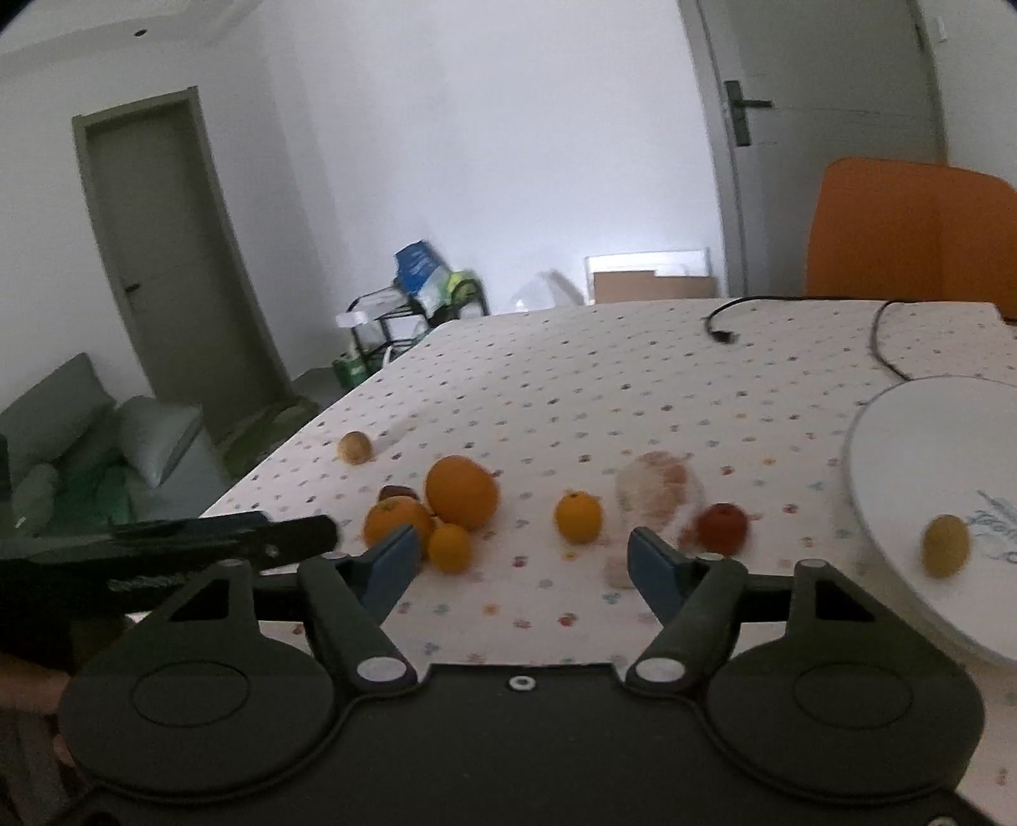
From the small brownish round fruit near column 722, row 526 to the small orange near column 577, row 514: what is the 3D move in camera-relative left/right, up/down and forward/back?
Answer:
6.4 cm to the left, 0.2 cm up and 3.0 cm forward
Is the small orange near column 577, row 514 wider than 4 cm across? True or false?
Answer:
False
